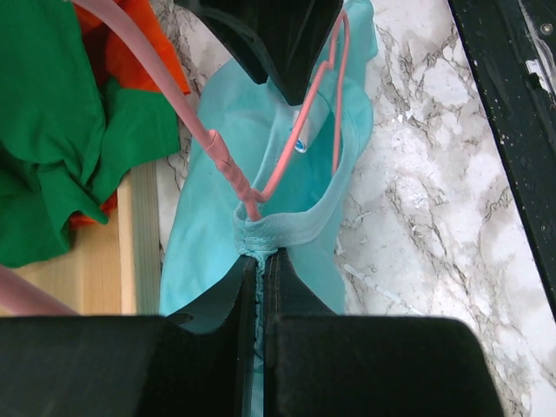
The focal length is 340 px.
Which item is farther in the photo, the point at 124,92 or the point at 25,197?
the point at 25,197

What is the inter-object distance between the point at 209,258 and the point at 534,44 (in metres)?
0.40

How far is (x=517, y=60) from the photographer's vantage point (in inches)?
13.96

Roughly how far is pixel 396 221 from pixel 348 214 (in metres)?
0.05

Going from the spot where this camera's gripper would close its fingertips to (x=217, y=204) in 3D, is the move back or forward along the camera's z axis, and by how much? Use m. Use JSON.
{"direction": "forward", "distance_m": 0.177}

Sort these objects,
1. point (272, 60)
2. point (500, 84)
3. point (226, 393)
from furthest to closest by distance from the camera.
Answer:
point (500, 84), point (272, 60), point (226, 393)

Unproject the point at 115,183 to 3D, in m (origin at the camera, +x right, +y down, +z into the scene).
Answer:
(-0.168, -0.030, 0.345)

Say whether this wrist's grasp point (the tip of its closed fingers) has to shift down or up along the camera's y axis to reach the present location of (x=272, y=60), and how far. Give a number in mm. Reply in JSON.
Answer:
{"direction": "up", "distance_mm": 111}

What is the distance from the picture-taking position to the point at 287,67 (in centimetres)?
21.8

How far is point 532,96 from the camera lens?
345 mm

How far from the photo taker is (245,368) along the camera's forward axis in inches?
2.84

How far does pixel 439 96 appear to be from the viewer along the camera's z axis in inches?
14.25

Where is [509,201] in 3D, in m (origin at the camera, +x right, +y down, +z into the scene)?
(0.223, -0.012, 0.330)

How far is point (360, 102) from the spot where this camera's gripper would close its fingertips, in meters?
0.19

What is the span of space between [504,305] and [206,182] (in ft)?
1.00

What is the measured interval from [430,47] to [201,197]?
29.8cm

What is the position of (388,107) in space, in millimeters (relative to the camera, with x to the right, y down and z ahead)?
(117, -115, 369)

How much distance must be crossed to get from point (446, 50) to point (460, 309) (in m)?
0.27

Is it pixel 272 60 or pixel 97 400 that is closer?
pixel 97 400

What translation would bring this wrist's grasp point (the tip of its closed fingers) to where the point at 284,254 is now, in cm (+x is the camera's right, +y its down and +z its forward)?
(0.8, -0.3, -1.6)

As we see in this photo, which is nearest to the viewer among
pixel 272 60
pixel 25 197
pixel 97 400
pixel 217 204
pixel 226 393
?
pixel 97 400

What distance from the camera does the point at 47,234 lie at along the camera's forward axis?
0.39 m

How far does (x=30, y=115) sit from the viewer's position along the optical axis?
0.34m

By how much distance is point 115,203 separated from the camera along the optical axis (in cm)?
39.1

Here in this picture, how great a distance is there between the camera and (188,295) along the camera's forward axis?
32.0 cm

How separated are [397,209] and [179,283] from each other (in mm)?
229

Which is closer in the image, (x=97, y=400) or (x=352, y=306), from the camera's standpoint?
(x=97, y=400)
